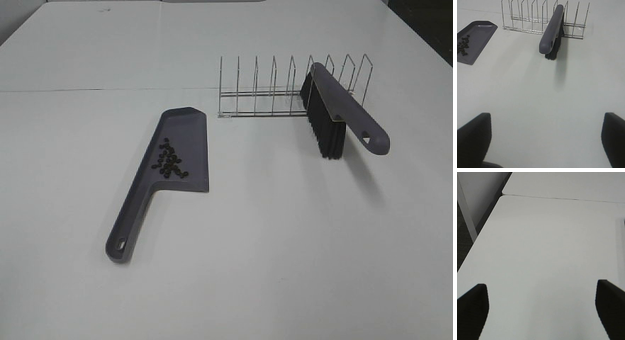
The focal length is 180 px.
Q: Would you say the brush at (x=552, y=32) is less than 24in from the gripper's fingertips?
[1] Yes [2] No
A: [1]
